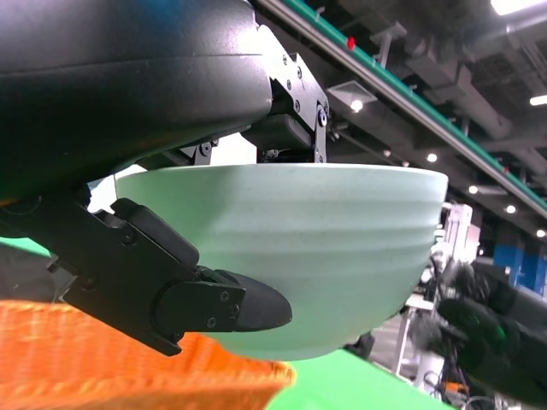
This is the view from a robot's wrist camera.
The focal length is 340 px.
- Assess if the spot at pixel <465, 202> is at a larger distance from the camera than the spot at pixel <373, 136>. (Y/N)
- Y
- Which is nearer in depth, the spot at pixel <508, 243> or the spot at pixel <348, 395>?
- the spot at pixel <348, 395>
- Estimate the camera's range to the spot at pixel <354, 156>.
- approx. 5.92 m
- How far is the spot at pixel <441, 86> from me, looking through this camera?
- approx. 3.91 m
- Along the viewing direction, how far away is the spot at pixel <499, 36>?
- approx. 3.08 m
